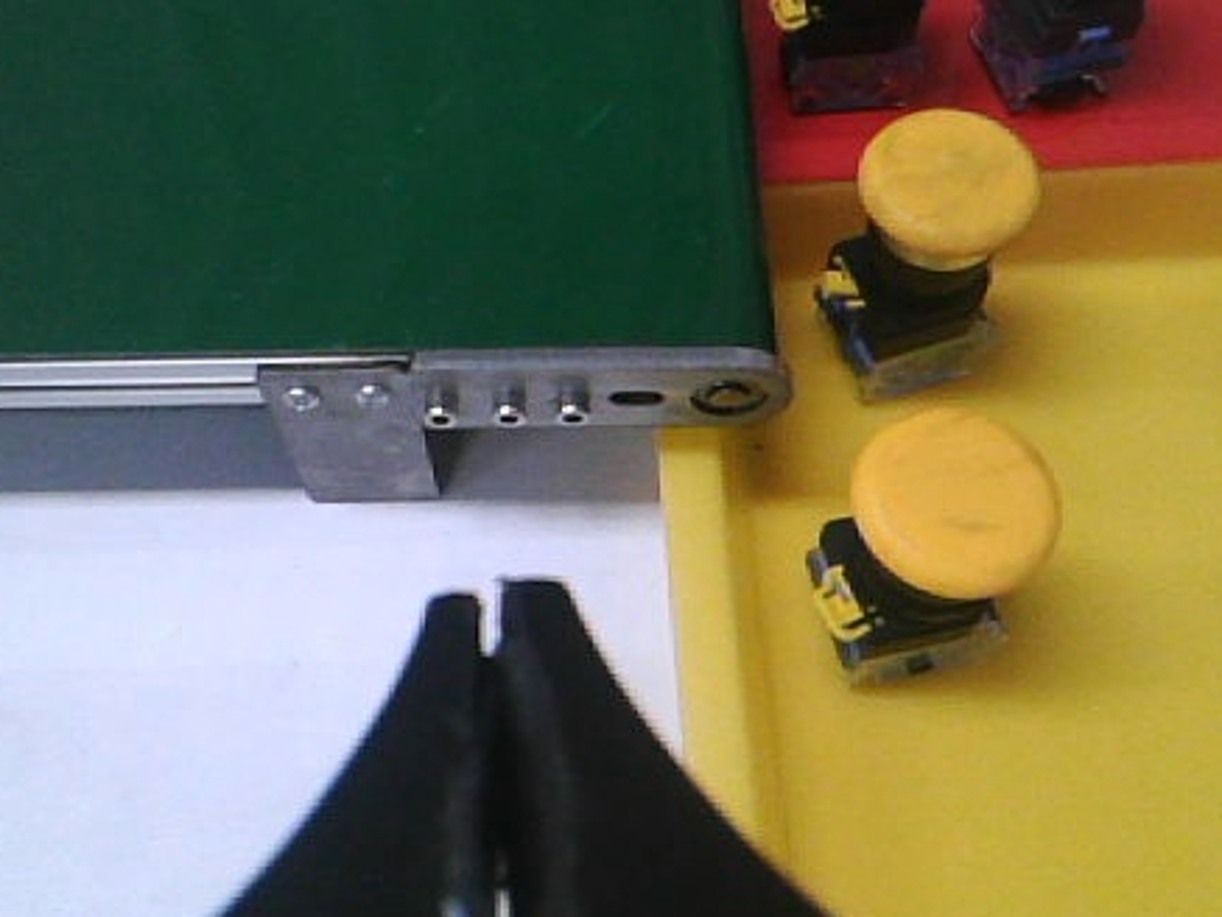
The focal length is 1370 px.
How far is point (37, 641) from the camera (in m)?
0.341
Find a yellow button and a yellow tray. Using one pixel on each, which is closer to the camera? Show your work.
Yellow button: at (952, 493), depth ≈ 26.3 cm
Yellow tray: at (1119, 820), depth ≈ 30.2 cm
Comparison: 26.3 < 30.2
Closer to the camera: yellow button
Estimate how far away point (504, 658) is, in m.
0.099
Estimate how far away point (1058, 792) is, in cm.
30.6
